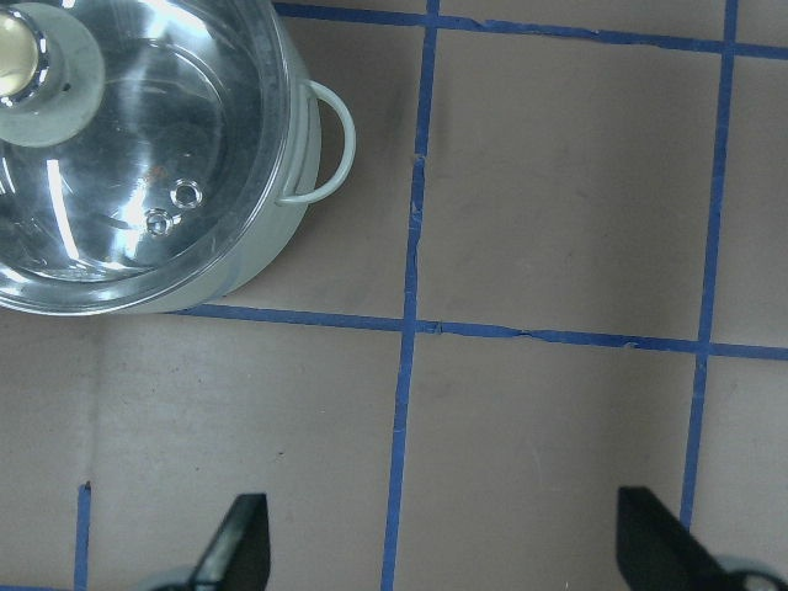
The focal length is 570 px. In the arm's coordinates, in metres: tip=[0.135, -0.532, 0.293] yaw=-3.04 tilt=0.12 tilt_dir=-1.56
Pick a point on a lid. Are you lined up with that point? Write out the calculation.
Lid: pixel (143, 107)
Where the gripper would land: (409, 377)
Error right in the image: about -0.165 m
Error up in the image: about 0.182 m
Image right, in the arm's axes = (cos(yaw), sin(yaw)) = (cos(-3.04), sin(-3.04)) = (-0.995, -0.101)
Image up, in the arm's axes = (-sin(yaw), cos(yaw)) = (0.101, -0.995)
Move = error right * image right + error up * image up = -0.165 * (-0.995, -0.101) + 0.182 * (0.101, -0.995) = (0.183, -0.164) m
New position = tip + move = (0.135, -0.532) + (0.183, -0.164) = (0.318, -0.696) m
Length of the move = sqrt(0.183^2 + (-0.164)^2) = 0.246 m
Lined up (within 0.02 m)? 0.246 >= 0.02, so no
